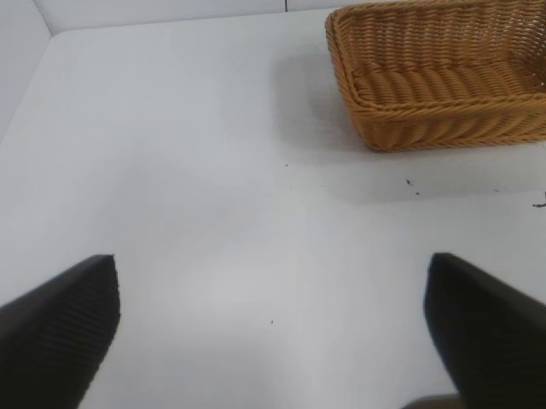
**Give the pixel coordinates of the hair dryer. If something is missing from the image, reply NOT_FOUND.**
NOT_FOUND

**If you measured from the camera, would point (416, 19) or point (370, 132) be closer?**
point (370, 132)

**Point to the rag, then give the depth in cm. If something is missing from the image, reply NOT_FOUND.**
NOT_FOUND

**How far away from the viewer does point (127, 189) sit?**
42.4 cm

